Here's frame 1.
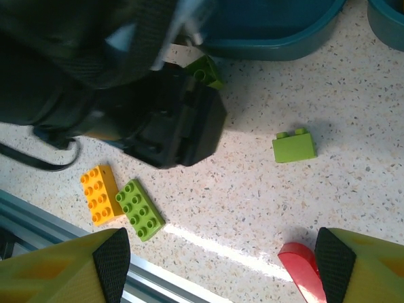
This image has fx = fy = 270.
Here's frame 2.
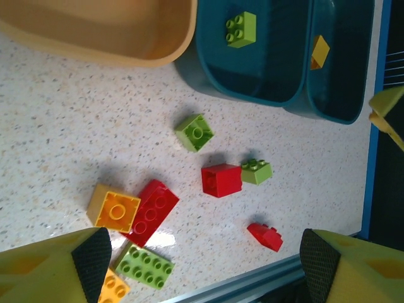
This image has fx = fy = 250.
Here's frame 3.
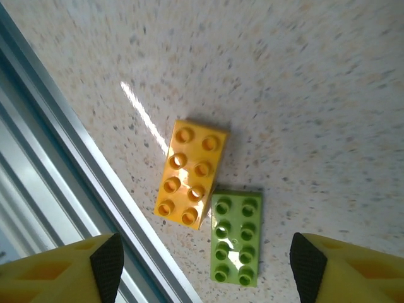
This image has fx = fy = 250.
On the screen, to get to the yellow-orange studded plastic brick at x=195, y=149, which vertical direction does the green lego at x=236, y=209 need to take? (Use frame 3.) Up
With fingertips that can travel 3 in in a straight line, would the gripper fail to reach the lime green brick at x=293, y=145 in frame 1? Yes
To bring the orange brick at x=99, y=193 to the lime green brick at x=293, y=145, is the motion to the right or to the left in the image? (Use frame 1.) Right
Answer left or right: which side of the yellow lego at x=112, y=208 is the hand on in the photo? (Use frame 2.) Right
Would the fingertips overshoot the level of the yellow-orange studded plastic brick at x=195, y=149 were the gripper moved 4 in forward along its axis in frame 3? Yes
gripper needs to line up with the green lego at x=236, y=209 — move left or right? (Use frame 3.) Right
